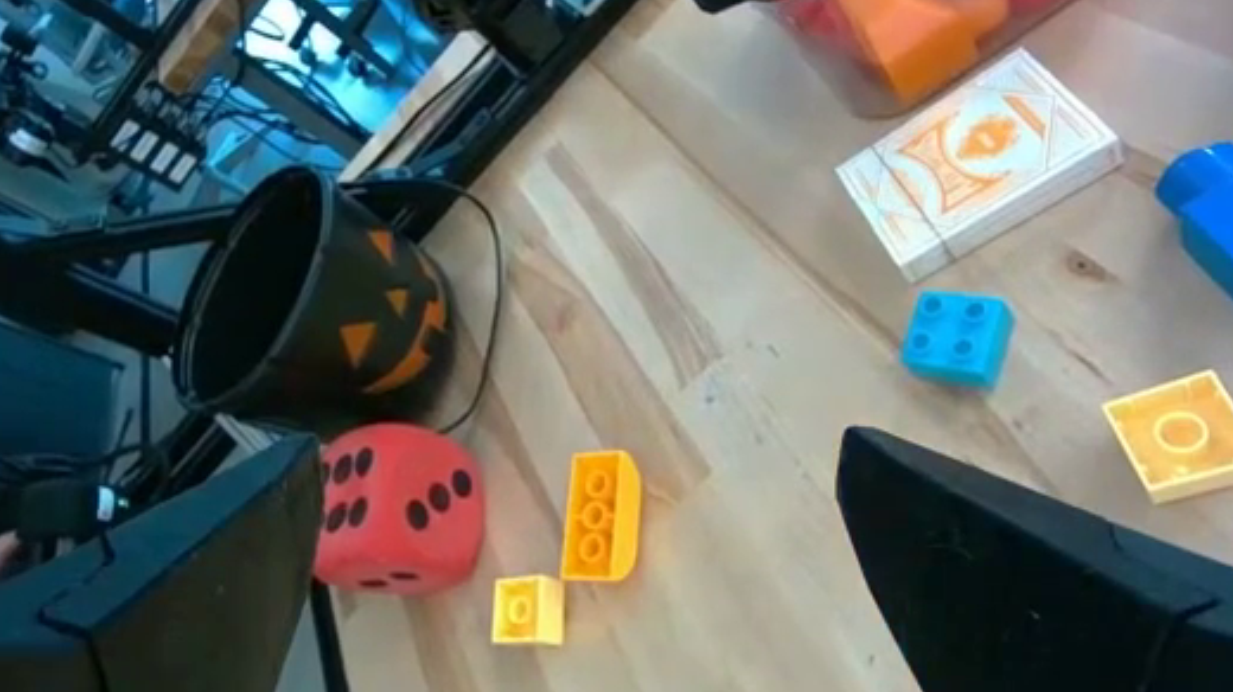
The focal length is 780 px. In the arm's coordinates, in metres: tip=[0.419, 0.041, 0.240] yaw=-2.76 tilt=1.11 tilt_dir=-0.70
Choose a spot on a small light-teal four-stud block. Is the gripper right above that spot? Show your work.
Small light-teal four-stud block: at (963, 323)
Going straight down, the gripper lands at: (1056, 669)
Offset right in the picture ~ 0.011 m, after correcting for the viewing angle (in raw pixels, the point is left of the landing spot)
Offset up in the picture ~ 0.125 m
Picture right, in the arm's axes = (cos(yaw), sin(yaw)) = (cos(-2.76), sin(-2.76)) = (-0.928, -0.372)
Picture up, in the arm's axes = (-sin(yaw), cos(yaw)) = (0.372, -0.928)
Move = offset right * picture right + offset up * picture up = 0.011 * (-0.928, -0.372) + 0.125 * (0.372, -0.928) = (0.036, -0.120) m
Goal = tip + move = (0.419, 0.041) + (0.036, -0.120) = (0.455, -0.079) m
Distance to move = sqrt(0.036**2 + (-0.120)**2) = 0.125 m
Lined up (within 0.02 m)? 0.125 >= 0.02, so no
